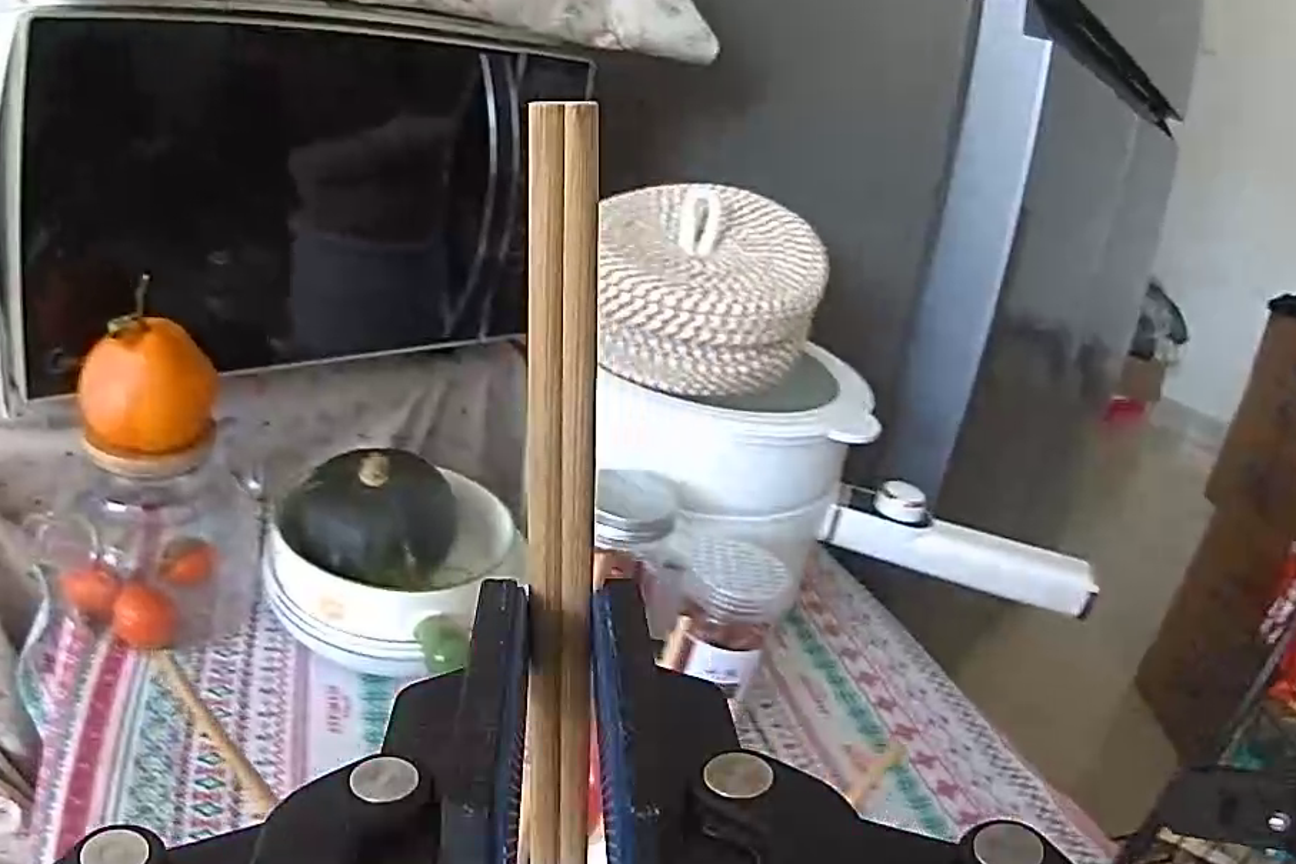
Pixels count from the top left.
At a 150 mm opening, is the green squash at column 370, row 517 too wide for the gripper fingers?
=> no
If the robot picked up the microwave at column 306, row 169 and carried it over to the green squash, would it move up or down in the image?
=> down
